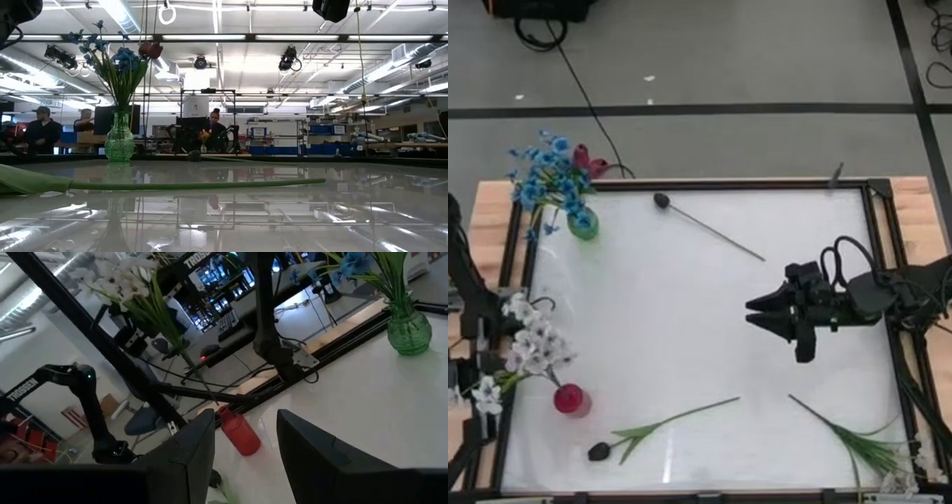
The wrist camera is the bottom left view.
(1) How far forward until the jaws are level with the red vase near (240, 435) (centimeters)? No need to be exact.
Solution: 34
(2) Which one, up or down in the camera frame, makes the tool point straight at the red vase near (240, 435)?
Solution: down
